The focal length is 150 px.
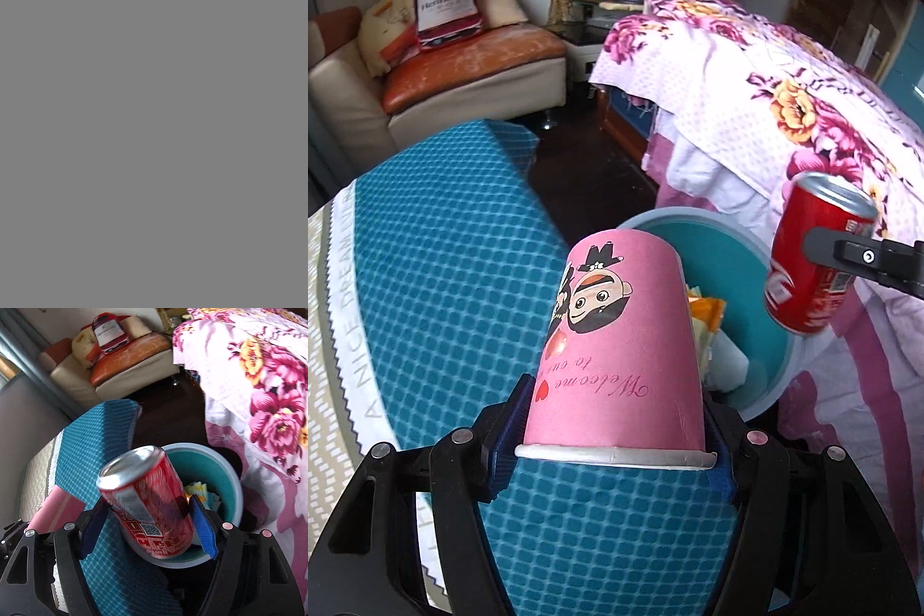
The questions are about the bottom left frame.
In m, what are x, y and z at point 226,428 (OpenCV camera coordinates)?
(0.224, -0.103, 0.402)

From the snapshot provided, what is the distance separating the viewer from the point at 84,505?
16.3 centimetres

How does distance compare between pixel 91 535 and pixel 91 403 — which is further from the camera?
pixel 91 403

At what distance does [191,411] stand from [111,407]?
0.678 metres

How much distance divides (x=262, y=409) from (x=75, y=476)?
39.4cm

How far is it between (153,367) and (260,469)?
0.950m

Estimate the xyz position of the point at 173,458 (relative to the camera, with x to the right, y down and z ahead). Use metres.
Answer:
(0.041, -0.006, 0.316)

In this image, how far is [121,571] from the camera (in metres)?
0.175

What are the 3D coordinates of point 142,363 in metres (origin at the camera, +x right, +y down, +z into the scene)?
(-0.072, -0.670, 0.823)

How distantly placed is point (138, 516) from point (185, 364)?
53.5cm

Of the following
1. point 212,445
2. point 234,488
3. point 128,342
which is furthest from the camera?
point 128,342

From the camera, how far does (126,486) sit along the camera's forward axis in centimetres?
9.0

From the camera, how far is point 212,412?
37.5 cm

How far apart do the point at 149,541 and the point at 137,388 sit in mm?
1092

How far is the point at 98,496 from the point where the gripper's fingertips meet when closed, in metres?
0.152

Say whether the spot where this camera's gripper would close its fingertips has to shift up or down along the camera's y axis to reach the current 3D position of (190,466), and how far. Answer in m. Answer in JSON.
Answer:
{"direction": "up", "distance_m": 0.026}

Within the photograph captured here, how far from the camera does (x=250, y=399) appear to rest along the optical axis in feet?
0.630

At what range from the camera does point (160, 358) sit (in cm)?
81.9

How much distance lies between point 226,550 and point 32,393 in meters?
1.283

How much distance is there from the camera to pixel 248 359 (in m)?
0.171

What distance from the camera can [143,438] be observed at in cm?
100.7

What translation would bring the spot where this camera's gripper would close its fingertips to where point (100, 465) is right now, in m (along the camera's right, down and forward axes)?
(-0.103, -0.029, 0.150)

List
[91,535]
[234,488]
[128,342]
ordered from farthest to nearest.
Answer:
[128,342] > [234,488] > [91,535]

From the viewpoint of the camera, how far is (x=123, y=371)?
85.4cm

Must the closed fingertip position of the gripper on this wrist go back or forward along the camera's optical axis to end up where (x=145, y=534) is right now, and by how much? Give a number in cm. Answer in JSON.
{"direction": "back", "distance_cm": 2.5}

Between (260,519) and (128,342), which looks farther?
(128,342)

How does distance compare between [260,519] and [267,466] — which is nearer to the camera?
[267,466]
